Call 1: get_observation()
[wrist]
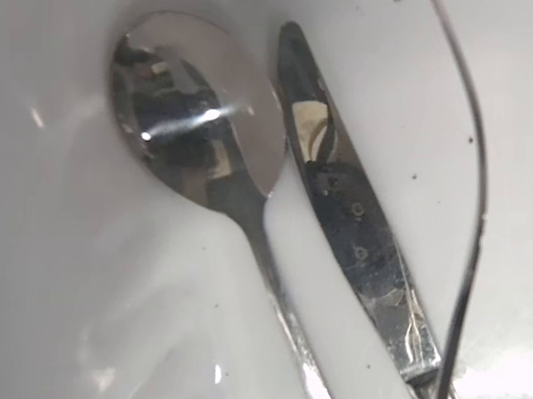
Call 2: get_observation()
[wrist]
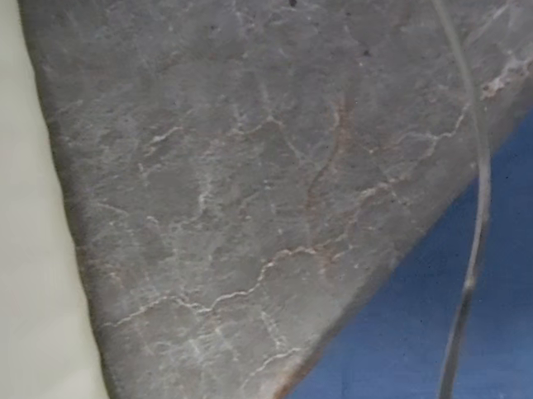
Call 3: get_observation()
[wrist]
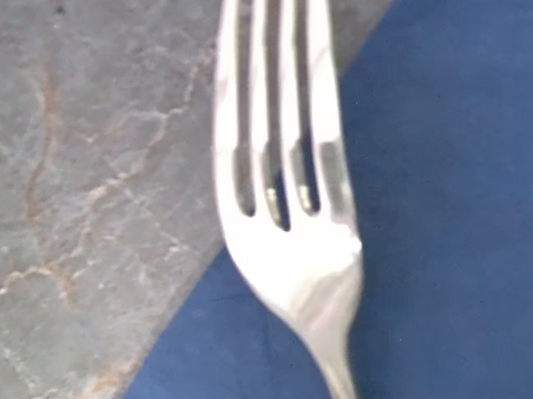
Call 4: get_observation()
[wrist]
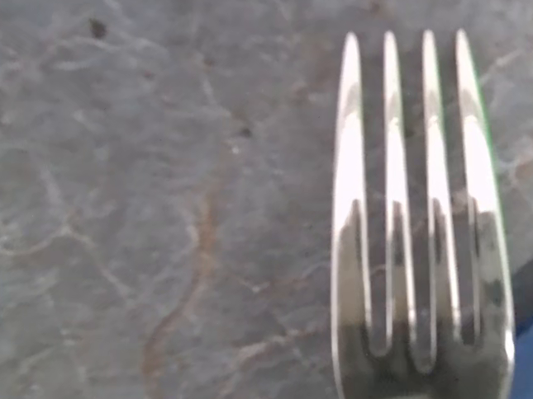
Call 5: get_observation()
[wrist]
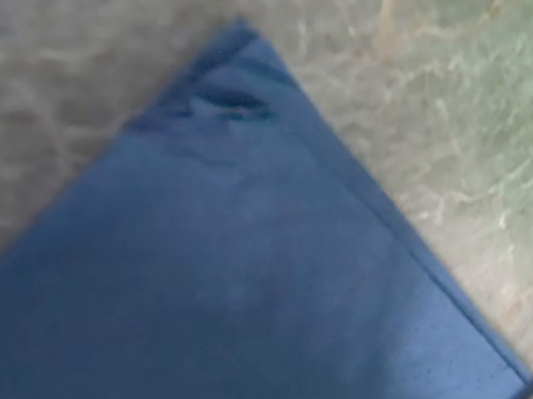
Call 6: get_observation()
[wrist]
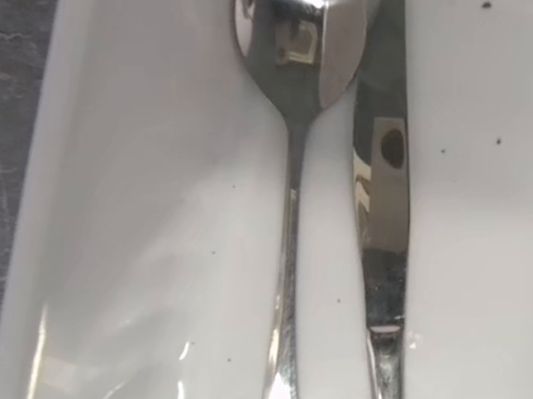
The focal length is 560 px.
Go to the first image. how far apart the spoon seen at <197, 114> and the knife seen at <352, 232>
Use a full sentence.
distance from the spoon seen at <197, 114> to the knife seen at <352, 232> is roughly 4.6 cm
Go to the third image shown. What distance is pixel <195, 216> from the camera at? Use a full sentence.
The estimated depth of pixel <195, 216> from the camera is 11.4 cm.
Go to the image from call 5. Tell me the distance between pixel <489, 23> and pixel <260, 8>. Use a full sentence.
Going straight from pixel <489, 23> to pixel <260, 8> covers 3.9 cm.
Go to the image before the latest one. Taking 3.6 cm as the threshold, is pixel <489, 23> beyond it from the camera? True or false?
True
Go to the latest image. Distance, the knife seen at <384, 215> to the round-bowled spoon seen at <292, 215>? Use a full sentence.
The round-bowled spoon seen at <292, 215> lies at a distance from the knife seen at <384, 215> of about 2.7 cm.
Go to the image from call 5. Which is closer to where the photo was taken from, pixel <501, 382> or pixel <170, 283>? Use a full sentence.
Of the two, pixel <501, 382> and pixel <170, 283>, the one nearest the camera is pixel <170, 283>.
